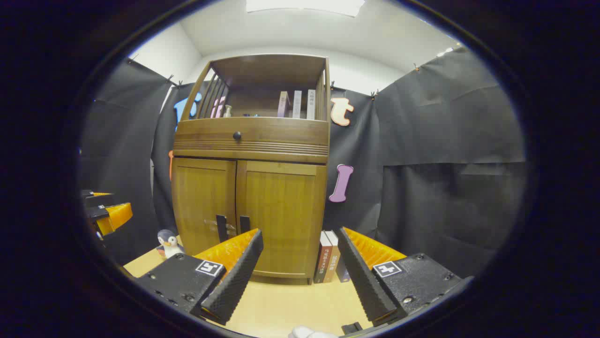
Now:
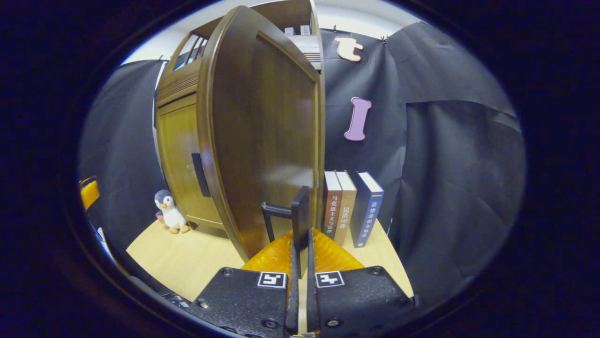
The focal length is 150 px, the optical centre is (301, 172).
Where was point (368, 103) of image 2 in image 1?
[351, 169]
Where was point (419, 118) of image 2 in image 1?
[394, 178]
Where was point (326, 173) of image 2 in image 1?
[321, 232]
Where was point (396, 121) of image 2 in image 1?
[374, 181]
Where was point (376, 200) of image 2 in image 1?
hidden
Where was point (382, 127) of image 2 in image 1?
[361, 187]
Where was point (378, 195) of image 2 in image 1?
hidden
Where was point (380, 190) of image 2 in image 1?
hidden
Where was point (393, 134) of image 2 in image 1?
[371, 192]
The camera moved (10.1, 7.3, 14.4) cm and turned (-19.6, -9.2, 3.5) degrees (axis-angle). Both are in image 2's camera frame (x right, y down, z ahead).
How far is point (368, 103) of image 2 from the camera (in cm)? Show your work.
Same point in image 1: (351, 169)
Lens distortion: too large to triangulate
Estimated depth ~ 76.5 cm
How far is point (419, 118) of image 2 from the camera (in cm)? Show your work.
Same point in image 1: (394, 178)
Lens distortion: too large to triangulate
Estimated depth ~ 60.2 cm
